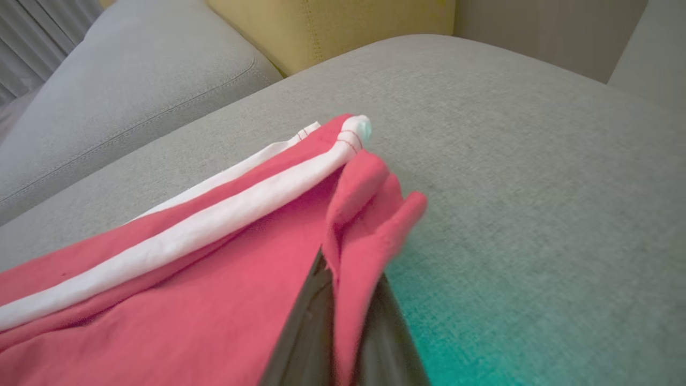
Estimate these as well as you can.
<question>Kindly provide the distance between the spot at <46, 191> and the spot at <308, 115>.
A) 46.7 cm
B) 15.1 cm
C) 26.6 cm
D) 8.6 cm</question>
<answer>A</answer>
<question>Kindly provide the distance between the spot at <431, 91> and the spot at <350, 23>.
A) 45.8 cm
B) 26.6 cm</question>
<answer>B</answer>
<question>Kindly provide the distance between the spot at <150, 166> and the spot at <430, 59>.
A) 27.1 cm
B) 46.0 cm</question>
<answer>A</answer>
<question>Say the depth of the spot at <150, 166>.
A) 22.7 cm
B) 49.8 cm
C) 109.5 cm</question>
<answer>A</answer>
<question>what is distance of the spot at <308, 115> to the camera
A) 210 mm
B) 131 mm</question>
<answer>A</answer>
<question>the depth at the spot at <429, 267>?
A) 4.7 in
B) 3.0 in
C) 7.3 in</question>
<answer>A</answer>
